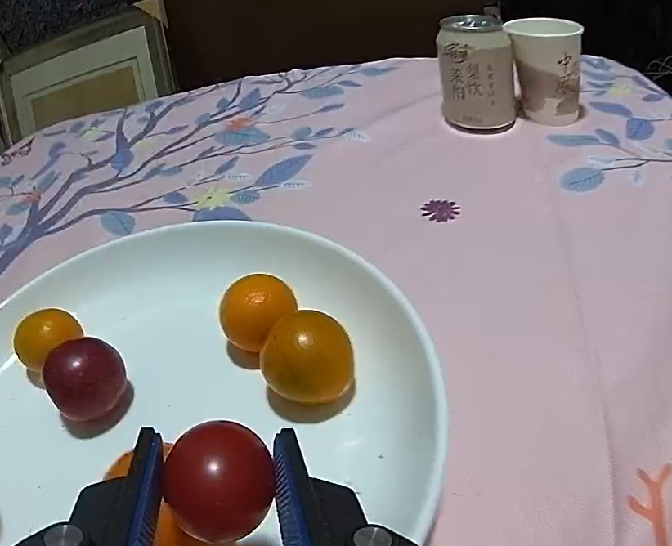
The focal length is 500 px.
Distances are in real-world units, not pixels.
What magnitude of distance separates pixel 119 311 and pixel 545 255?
24.5 cm

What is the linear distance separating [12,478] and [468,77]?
0.41 meters

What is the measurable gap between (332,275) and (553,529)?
0.15 m

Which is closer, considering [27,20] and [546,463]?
[546,463]

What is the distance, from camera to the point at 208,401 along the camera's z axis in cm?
21.4

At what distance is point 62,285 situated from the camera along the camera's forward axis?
0.26 metres

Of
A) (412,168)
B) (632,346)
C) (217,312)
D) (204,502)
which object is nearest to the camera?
(204,502)

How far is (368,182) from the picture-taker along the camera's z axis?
1.186 ft

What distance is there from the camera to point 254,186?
0.38m

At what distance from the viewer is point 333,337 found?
193 mm

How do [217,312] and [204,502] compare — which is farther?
[217,312]

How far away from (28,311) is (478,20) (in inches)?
15.99

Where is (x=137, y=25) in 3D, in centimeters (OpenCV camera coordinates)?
(-49.5, -68.6, 117.2)

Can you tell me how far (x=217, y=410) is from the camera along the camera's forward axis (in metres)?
0.21

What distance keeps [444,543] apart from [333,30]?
1.24 meters

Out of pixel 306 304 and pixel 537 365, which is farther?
pixel 306 304

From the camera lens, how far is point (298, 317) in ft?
0.65

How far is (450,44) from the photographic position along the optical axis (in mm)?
372

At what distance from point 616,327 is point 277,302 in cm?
16.6

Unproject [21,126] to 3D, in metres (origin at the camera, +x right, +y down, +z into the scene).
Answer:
(-0.961, -0.495, 1.322)

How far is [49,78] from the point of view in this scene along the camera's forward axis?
1.25 meters

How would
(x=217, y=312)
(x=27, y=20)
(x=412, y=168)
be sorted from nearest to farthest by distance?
(x=217, y=312) < (x=412, y=168) < (x=27, y=20)

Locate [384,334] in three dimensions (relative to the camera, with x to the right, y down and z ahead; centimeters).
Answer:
(2.1, 2.5, 21.0)
